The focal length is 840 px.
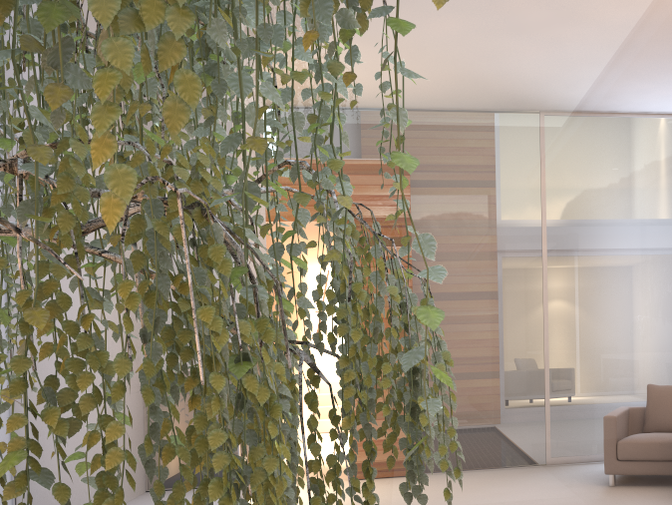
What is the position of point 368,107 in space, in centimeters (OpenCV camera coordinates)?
(12, -56, 347)

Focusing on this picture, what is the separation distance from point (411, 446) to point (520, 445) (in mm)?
2102

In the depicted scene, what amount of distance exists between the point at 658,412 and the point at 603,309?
496mm

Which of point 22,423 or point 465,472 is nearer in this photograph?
point 22,423

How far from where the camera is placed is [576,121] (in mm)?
3406

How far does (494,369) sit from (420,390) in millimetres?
2065

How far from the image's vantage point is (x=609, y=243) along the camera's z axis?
3342mm

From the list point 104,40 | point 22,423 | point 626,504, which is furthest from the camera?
point 626,504

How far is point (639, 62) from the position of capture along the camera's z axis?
3.41m

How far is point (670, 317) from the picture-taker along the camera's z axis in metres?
3.29

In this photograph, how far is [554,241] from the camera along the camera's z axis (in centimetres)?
336

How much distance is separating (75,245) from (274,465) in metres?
0.30

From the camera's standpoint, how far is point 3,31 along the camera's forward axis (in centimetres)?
136

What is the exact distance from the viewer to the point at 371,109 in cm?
347

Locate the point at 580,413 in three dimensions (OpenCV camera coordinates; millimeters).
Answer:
(973, 646, 3275)

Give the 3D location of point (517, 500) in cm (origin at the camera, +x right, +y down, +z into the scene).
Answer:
(71, 99, 326)

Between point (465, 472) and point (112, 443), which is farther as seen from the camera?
point (465, 472)

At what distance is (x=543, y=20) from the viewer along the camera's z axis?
346 centimetres

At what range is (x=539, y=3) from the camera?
3.47m

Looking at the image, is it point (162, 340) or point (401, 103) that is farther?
point (401, 103)

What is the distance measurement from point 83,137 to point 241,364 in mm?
275

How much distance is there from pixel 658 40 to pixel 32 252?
2.93m

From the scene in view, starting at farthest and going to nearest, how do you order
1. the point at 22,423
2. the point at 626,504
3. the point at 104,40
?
1. the point at 626,504
2. the point at 22,423
3. the point at 104,40
